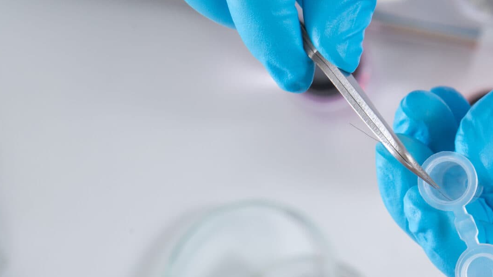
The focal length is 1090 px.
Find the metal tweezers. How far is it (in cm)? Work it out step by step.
Pixel: (365, 110)
Endpoints: (302, 24), (435, 188)
Size in the image = sqrt((435 - 302)^2 + (188 - 24)^2) = 211 px
Physical size ≈ 5.7 cm
Depth = focal length * physical size / size in the image = 1090 * 5.7 / 211 = 29.4 cm
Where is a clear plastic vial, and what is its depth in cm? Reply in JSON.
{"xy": [478, 256], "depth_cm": 28.7}
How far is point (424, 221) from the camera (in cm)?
31.7
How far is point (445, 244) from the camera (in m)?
0.318
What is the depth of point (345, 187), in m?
0.439
